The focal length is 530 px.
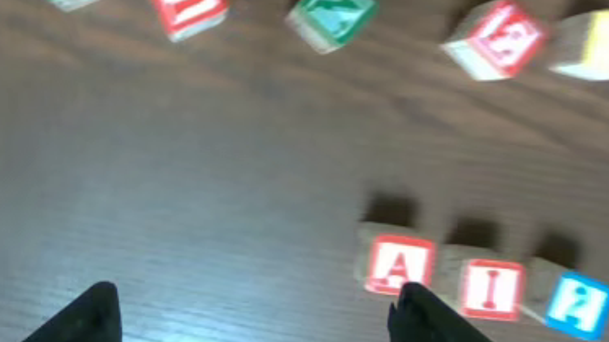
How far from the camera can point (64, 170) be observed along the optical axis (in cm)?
26.7

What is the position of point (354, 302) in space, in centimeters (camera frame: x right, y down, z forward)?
(2.6, 7.2, 30.4)

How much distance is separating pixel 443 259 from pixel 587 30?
0.467 ft

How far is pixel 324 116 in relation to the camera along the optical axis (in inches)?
11.37

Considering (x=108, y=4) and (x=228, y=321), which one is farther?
(x=228, y=321)

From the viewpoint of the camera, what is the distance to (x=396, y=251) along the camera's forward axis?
0.27 meters

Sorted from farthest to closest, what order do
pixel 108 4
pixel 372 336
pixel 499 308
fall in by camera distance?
pixel 372 336 → pixel 499 308 → pixel 108 4

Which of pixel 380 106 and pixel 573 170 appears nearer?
pixel 380 106

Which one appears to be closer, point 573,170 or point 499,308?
point 499,308

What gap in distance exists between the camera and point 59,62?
0.853 ft

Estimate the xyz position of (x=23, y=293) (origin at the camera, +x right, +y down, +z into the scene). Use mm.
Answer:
(-148, 65, 271)

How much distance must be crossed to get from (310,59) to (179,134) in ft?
0.26

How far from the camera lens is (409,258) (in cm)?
27.5

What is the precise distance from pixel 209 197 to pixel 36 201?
90 mm

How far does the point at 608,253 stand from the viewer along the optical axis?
328mm

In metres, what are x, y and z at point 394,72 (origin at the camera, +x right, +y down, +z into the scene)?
(0.049, -0.054, 0.293)

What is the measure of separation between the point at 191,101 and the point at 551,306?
21.5cm

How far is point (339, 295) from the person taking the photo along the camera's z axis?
0.30 meters

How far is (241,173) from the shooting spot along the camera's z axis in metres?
0.28

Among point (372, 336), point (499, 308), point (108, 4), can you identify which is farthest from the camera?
point (372, 336)

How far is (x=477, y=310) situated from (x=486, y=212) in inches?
2.23

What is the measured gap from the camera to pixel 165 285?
0.933ft

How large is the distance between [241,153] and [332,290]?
0.09 m
